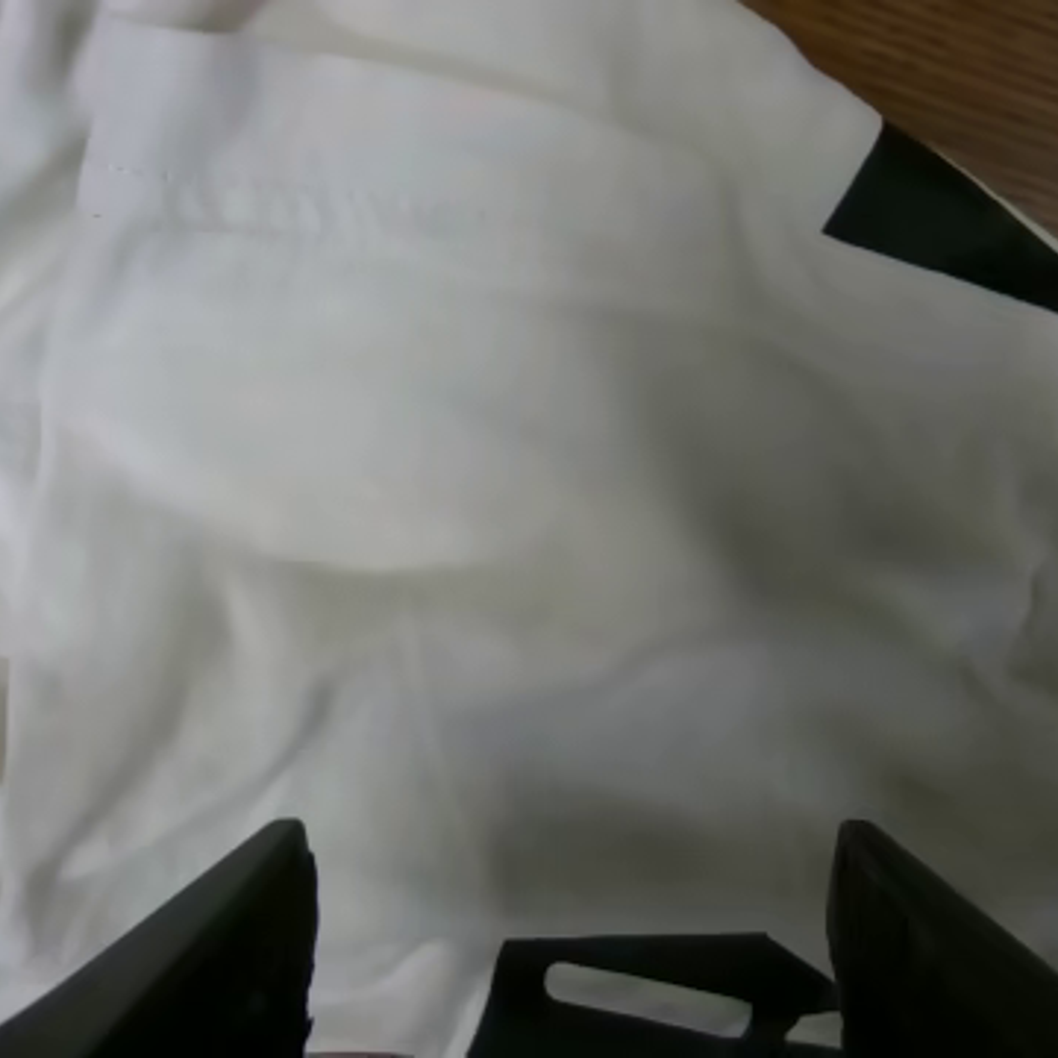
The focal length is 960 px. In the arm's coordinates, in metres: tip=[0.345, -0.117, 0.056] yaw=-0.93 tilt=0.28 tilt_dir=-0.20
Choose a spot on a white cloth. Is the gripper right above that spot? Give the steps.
White cloth: pixel (524, 501)
Where the gripper would land: (495, 639)
Error right in the image ≈ 0.005 m
Error up in the image ≈ 0.022 m
Image right, in the arm's axes = (cos(yaw), sin(yaw)) = (cos(-0.93), sin(-0.93)) = (0.598, -0.802)
Image up, in the arm's axes = (-sin(yaw), cos(yaw)) = (0.802, 0.598)
Move = error right × image right + error up × image up = 0.005 × (0.598, -0.802) + 0.022 × (0.802, 0.598) = (0.021, 0.009) m
New position = tip + move = (0.345, -0.117) + (0.021, 0.009) = (0.366, -0.108) m
Length of the move = √(0.021² + 0.009²) = 0.023 m
Lined up (within 0.02 m)? 0.023 ≥ 0.02, so no
